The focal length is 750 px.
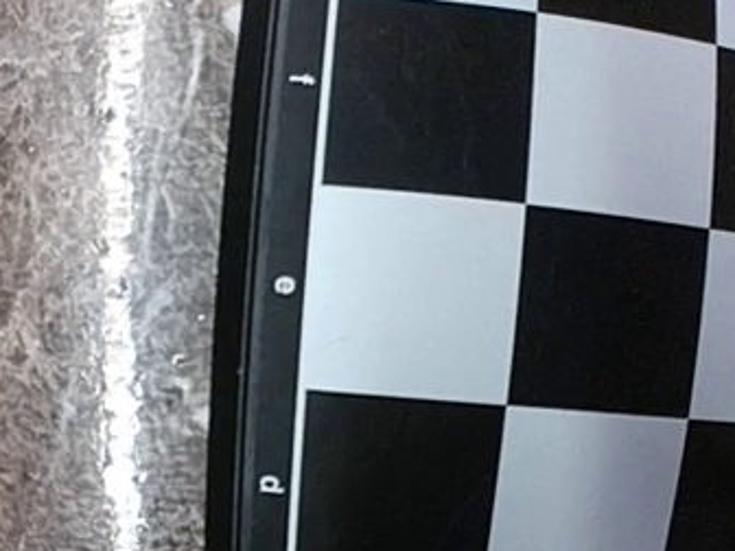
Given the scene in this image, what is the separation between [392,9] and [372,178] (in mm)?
27

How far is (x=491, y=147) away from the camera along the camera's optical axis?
11.4 centimetres

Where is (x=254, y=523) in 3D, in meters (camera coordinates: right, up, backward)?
(-0.018, -0.040, -0.115)

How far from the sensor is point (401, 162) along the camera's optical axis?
114 mm

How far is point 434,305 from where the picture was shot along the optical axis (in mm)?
114

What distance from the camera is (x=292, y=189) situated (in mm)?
114

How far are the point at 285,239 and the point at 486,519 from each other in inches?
2.15

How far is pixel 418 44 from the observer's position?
0.373 ft

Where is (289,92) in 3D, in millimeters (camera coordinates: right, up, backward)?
(-12, 28, -114)

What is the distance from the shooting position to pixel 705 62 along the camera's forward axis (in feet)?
0.373

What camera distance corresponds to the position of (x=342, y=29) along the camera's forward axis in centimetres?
11.4

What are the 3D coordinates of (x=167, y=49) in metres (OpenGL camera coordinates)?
(-0.036, 0.042, -0.130)

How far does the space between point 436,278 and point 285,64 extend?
0.041 meters

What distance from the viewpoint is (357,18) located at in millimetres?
114

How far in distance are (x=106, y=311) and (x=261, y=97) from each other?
0.049 m

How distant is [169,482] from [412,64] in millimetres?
85

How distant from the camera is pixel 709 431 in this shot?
0.115m

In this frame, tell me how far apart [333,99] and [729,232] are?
2.65 inches
